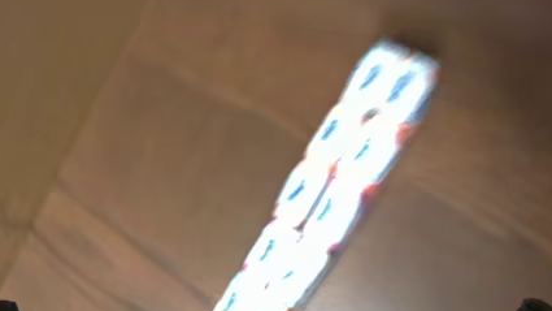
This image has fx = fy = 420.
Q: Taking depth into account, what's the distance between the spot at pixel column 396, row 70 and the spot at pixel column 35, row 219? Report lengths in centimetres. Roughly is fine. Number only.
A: 45
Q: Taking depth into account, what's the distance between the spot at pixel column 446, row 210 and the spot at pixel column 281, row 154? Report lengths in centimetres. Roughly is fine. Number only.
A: 16
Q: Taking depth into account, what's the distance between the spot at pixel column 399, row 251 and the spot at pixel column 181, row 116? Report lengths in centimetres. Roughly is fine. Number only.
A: 26
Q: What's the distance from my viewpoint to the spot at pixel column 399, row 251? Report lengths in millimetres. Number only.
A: 382
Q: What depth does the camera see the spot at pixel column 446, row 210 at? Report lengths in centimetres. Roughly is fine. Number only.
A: 38
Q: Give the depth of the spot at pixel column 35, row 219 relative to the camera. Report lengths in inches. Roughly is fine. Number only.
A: 20
